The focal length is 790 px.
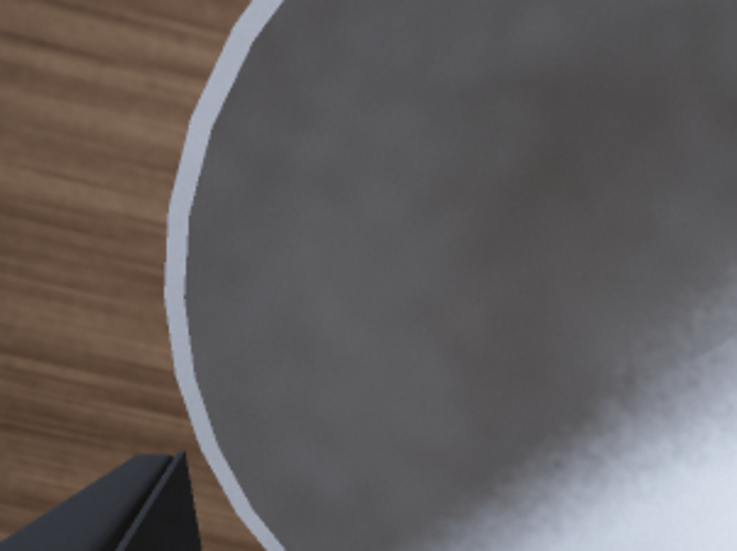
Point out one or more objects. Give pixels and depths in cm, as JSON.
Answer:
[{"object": "bowl", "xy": [706, 216], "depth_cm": 15.8}]

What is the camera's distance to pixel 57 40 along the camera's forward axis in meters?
0.169

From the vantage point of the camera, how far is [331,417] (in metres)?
0.158

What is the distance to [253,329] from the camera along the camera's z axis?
14.3cm

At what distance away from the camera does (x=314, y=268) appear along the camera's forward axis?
0.152 metres

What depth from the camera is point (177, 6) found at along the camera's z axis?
16.3cm

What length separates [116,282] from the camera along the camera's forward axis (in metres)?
0.189

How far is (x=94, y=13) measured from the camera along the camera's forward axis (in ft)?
0.544
